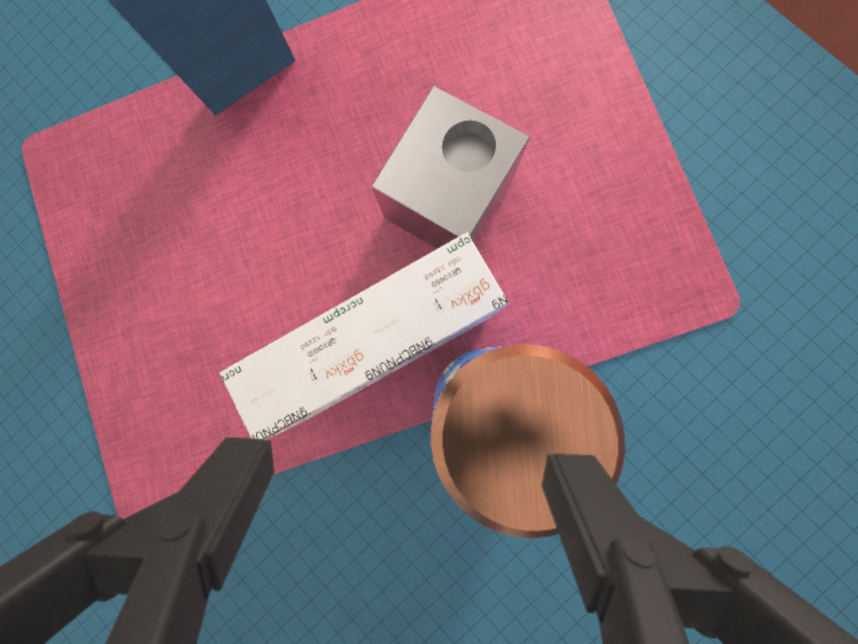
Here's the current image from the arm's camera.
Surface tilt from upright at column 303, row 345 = 90 deg
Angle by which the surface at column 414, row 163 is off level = 0 deg
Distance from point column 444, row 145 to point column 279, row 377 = 15.4cm
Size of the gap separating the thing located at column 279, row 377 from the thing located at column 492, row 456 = 1.2cm
